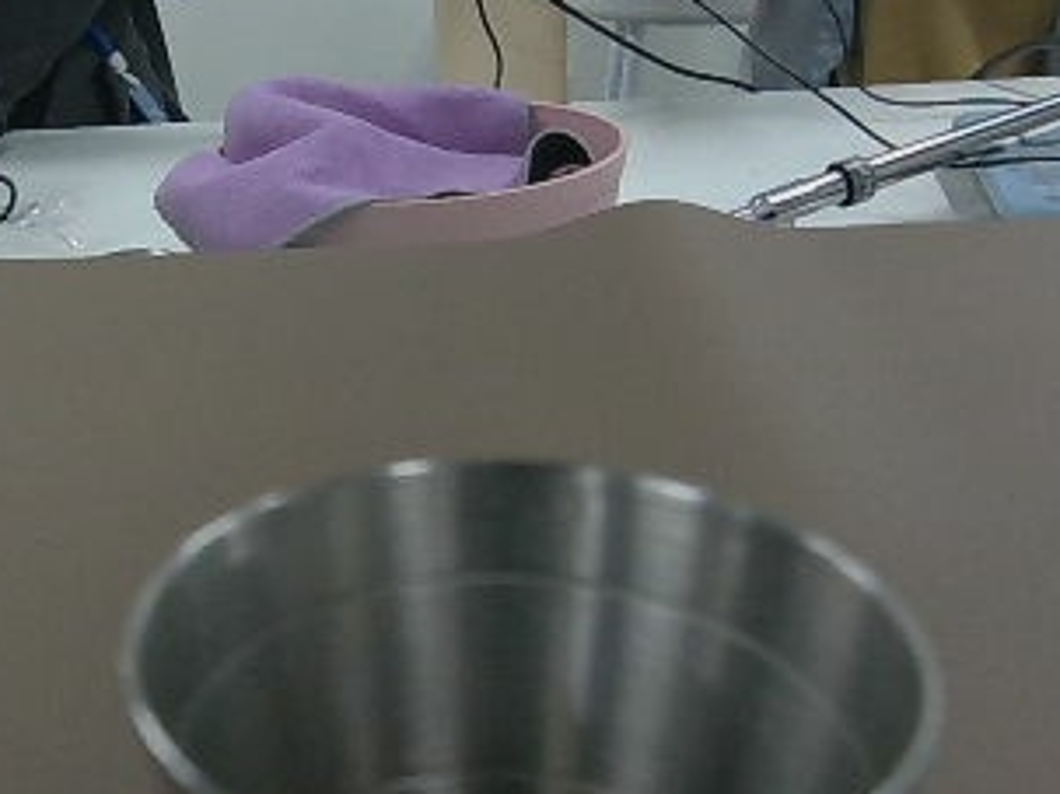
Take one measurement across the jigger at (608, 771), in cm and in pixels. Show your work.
Physical size: about 9.0 cm
Edge pixels: (159, 771), (921, 771)
Size in the image = 921 - 159 = 762 px
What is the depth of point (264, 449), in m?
0.426
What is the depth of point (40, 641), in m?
0.342
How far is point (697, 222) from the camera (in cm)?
57.3
